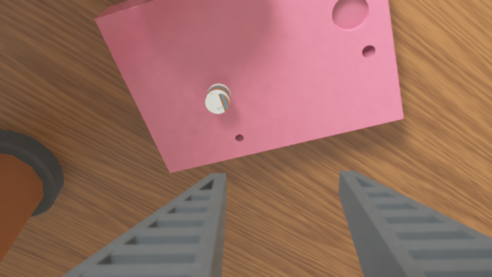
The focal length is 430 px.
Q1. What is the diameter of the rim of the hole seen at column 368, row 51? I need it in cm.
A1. 0.9 centimetres

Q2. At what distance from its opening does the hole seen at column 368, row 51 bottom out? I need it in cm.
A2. 1.1 centimetres

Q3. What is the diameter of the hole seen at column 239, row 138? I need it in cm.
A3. 0.7 centimetres

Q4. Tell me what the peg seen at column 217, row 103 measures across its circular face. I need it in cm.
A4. 1.7 centimetres

